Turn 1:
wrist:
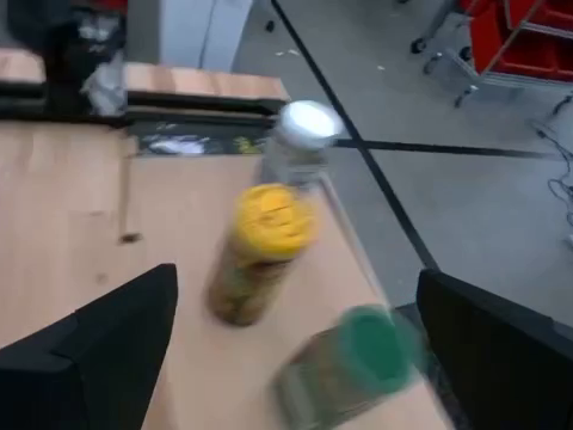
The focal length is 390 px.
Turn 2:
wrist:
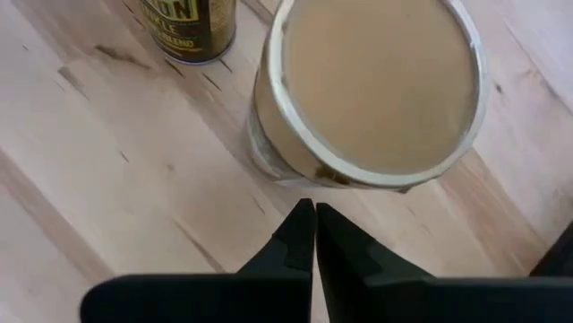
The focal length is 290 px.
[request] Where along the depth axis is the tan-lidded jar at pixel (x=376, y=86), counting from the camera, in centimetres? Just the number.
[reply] 7
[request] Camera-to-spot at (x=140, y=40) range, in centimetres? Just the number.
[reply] 17
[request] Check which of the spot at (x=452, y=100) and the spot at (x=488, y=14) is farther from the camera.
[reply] spot at (x=488, y=14)
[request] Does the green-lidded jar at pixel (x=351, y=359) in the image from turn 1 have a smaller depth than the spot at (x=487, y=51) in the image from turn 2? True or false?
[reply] true
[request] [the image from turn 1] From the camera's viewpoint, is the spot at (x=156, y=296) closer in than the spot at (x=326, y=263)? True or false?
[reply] true
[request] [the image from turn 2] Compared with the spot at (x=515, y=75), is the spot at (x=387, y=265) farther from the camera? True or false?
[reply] false
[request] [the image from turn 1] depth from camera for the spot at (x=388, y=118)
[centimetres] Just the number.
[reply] 242
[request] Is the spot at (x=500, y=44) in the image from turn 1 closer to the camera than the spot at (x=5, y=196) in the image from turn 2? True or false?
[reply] false
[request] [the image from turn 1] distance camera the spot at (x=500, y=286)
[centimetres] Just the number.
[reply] 177
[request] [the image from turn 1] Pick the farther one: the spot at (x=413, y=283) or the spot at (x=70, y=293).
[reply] spot at (x=413, y=283)
